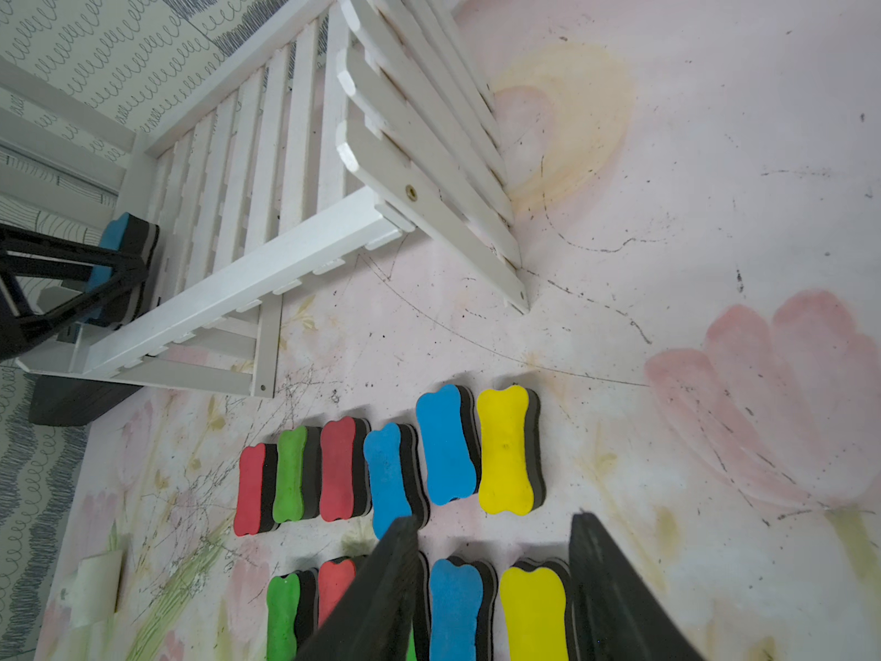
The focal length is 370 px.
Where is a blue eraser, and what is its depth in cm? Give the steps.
Location: (445, 407)
Edges: (424, 447), (477, 439)
Size in the image = sqrt((477 - 424)^2 + (447 - 439)^2) = 54 px
True size ≈ 3.9 cm
Depth = focal length * true size / size in the image = 370 * 3.9 / 54 = 26.7 cm
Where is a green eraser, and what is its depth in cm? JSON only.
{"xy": [283, 588], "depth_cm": 28.9}
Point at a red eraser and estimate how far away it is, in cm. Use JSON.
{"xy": [346, 494], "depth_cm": 28.4}
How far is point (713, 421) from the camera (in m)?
0.200
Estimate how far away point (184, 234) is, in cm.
26.6
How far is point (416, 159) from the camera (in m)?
0.171
